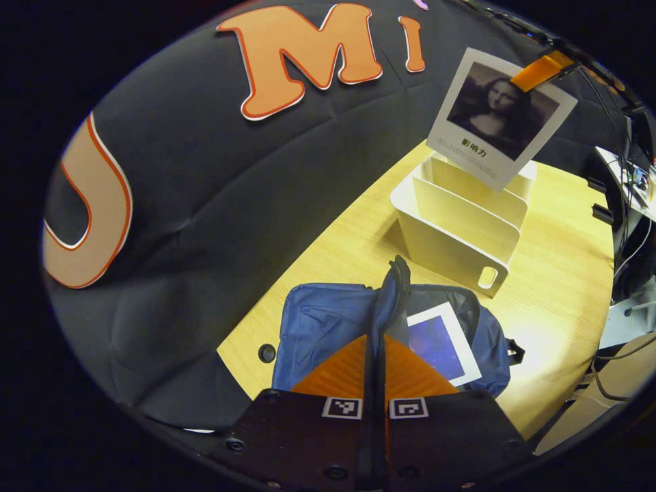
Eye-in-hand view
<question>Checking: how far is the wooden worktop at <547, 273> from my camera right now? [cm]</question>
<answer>It's roughly 28.2 centimeters from the lens.</answer>
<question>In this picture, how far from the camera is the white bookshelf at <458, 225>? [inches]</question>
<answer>About 14.8 inches from the camera.</answer>
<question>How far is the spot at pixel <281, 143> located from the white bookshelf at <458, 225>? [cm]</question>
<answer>Roughly 38.2 centimeters in a straight line.</answer>
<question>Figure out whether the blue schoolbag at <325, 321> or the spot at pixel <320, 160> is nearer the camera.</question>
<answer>Looks like the blue schoolbag at <325, 321>.</answer>
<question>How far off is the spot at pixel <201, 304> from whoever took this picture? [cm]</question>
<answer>It's roughly 40.0 centimeters from the lens.</answer>
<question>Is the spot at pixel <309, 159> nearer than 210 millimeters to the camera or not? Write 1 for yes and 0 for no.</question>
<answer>0</answer>
